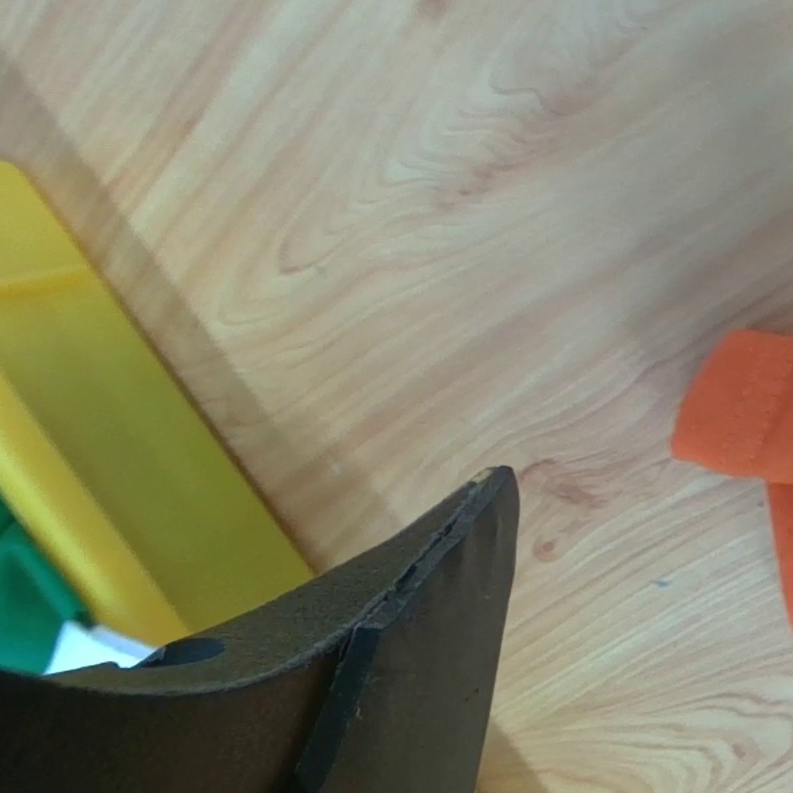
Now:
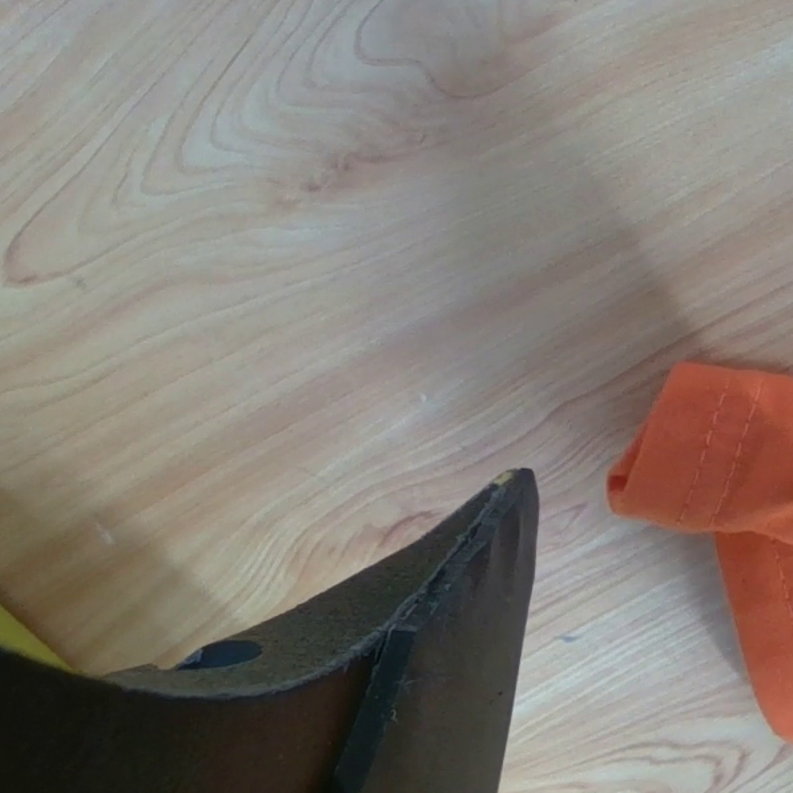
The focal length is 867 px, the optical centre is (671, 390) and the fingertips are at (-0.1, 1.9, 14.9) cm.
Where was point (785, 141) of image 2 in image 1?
out of view
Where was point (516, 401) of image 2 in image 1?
[613, 364]
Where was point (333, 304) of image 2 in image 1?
[480, 283]
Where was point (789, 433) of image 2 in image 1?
out of view
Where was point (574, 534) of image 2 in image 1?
[662, 485]
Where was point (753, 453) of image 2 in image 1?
out of view
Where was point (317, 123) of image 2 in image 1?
[467, 142]
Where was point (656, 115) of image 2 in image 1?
[710, 116]
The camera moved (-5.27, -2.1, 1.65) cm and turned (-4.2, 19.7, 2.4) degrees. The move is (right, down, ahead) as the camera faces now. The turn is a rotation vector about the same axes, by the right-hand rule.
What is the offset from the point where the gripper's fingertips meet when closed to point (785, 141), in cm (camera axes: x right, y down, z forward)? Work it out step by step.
Same point in image 1: out of view, so can't triangulate
Estimated depth ≈ 15.3 cm
Right of the camera = (x − centre x) × depth ÷ focal length = (785 − 671) × 15.3 ÷ 867 = 2.0 cm
Down from the camera = (y − centre y) × depth ÷ focal length = (141 − 390) × 15.3 ÷ 867 = -4.4 cm
From the fingertips = (right, down, depth) − fingertips = (2.0, -4.4, 15.3) − (-0.1, 1.9, 14.9) = (2.1, -6.3, 0.4) cm
Would the fingertips close on that exact spot? no
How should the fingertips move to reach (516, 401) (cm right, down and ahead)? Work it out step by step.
Same point in image 1: (613, 364)
Lens distortion: small
With the camera's turn undone = (613, 364) rotated by (4.2, -19.7, -2.4) degrees = (290, 304)
Shift in x = 290 − 516 = -226 px
Pixels from centre = 290 − 671 = -381 px
Depth = (focal length × move right − pixels from centre × move ahead) ÷ shift = (867 × (-5.27) − (-381) × 1.65) ÷ (-226) = (-4569.09 − (-628.65)) ÷ (-226) = -3940.44 ÷ (-226) = 17.4 cm
Right of the camera = (x − centre x) × depth ÷ focal length = (516 − 671) × 17.4 ÷ 867 = -3.1 cm
Down from the camera = (y − centre y) × depth ÷ focal length = (401 − 390) × 17.4 ÷ 867 = 0.2 cm
From the fingertips = (right, down, depth) − fingertips = (-3.1, 0.2, 17.4) − (-0.1, 1.9, 14.9) = (-3.0, -1.7, 2.5) cm
Would the fingertips close on that exact spot? no
